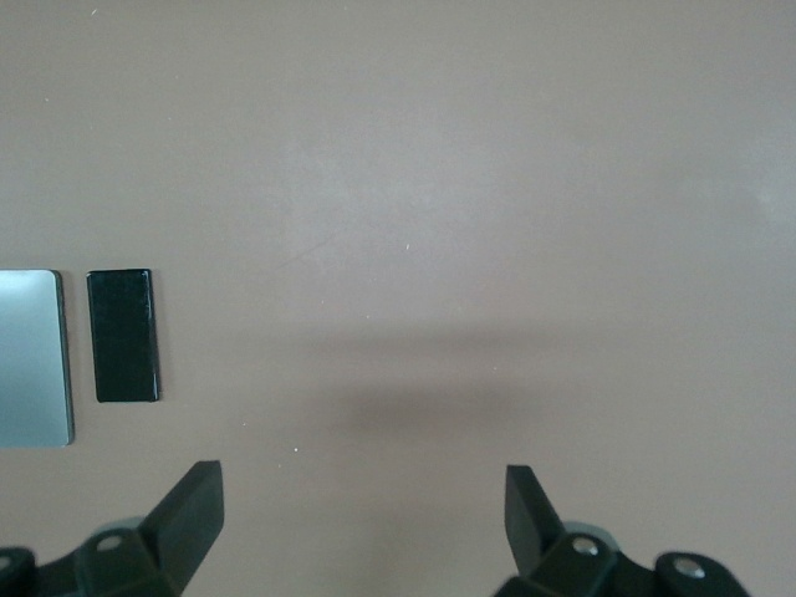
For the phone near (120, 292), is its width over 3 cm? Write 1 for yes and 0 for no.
1
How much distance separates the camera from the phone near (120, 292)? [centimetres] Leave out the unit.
55.8
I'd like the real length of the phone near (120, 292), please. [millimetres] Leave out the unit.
155
